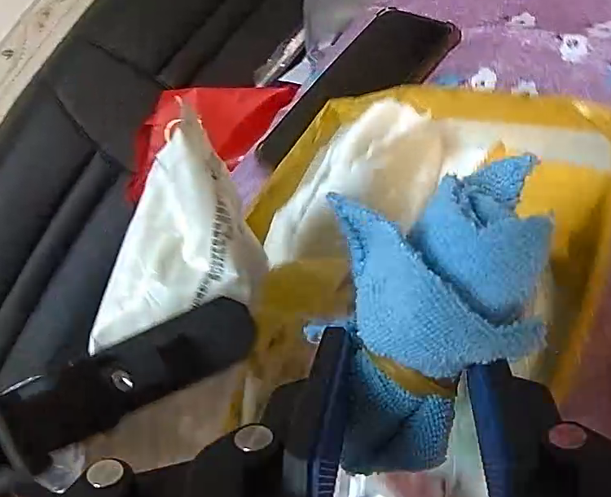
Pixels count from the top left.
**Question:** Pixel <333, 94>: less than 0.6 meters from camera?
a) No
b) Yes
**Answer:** b

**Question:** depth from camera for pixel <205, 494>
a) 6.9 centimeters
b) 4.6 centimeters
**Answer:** a

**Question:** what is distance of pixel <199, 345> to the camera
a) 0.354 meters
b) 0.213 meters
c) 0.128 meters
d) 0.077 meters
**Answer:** c

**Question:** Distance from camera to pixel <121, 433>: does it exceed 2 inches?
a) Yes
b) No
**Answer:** a

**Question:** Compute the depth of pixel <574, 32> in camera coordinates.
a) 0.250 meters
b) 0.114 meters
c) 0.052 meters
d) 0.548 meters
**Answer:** a

